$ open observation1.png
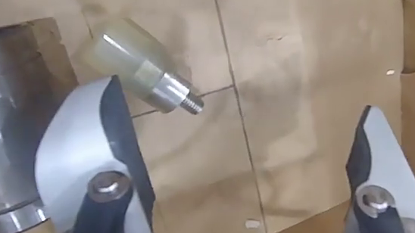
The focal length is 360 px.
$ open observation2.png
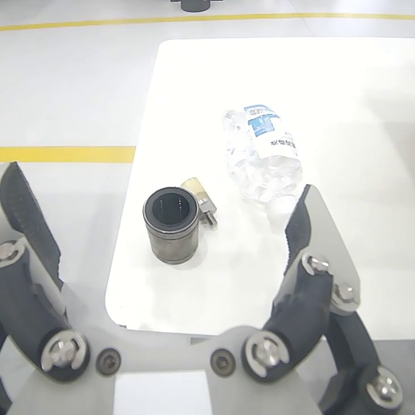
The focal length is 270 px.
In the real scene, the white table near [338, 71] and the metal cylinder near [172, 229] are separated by 480 millimeters, point to point.
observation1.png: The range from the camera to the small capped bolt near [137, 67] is 170 millimeters.
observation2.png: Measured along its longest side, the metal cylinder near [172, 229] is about 79 millimeters.
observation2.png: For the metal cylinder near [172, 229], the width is 47 millimeters.
